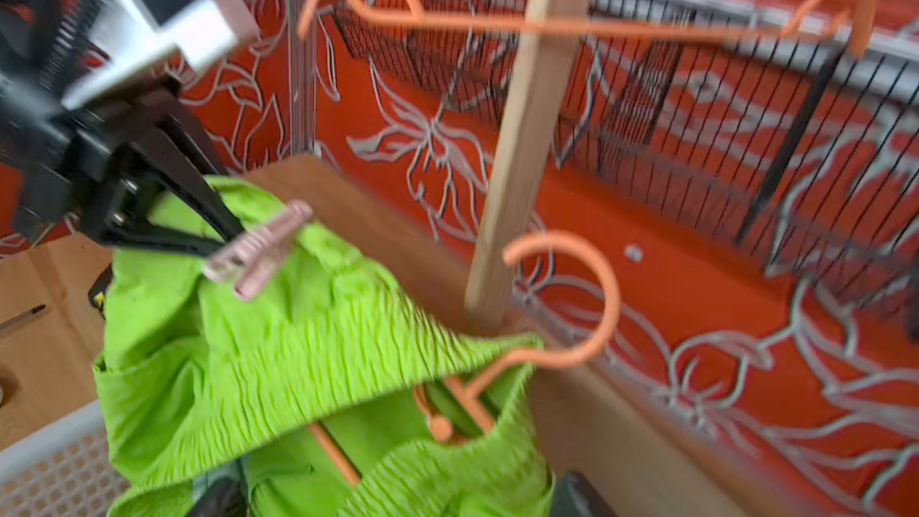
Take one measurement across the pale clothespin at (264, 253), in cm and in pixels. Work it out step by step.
Actual span ≈ 5.3 cm
Opposite edges: (224, 282), (311, 220)
Span in pixels = √((311 − 224)² + (282 − 220)²) = 107 px
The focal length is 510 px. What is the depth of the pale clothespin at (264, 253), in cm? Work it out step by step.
Distance from the camera = focal length × actual span / span in pixels = 510 × 5.3 / 107 = 25.3 cm
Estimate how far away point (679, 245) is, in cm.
55.7
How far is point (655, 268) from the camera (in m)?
0.59
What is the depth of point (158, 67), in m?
0.24
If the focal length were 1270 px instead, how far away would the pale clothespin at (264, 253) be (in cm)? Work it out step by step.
Distance from the camera = focal length × actual span / span in pixels = 1270 × 5.3 / 107 = 62.9 cm
